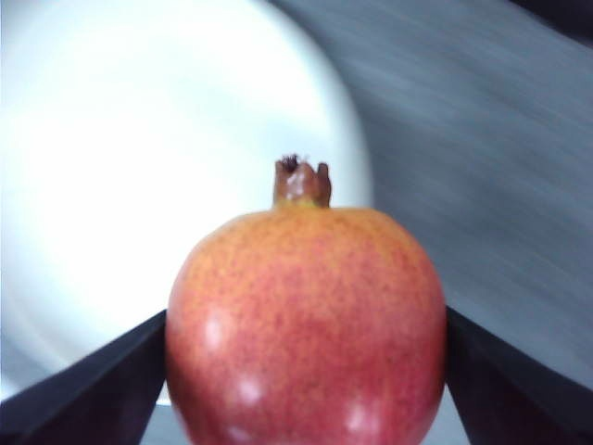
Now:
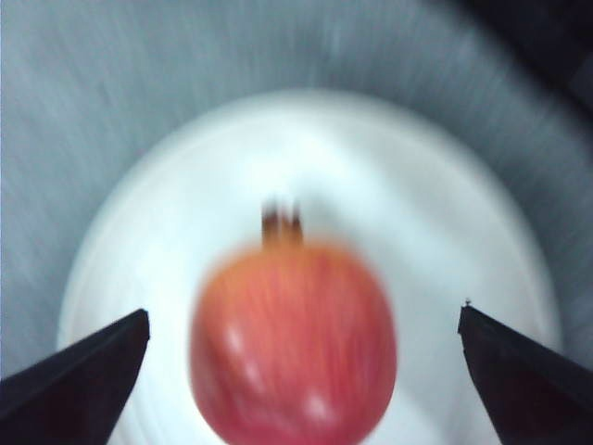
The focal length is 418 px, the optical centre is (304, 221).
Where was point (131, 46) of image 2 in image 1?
out of view
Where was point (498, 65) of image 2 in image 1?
out of view
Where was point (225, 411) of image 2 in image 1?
moved
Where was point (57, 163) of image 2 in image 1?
out of view
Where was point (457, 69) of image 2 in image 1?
out of view
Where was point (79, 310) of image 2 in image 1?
out of view
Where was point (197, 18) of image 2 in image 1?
out of view
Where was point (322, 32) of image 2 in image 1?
out of view
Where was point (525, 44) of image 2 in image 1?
out of view
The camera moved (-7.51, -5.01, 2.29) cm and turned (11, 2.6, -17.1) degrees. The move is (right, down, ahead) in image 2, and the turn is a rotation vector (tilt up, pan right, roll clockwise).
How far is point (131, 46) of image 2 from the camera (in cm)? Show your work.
In image 1: out of view, so can't triangulate
Depth by eye: about 23.5 cm
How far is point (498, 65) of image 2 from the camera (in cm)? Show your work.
In image 1: out of view, so can't triangulate
Depth by eye: about 20.9 cm
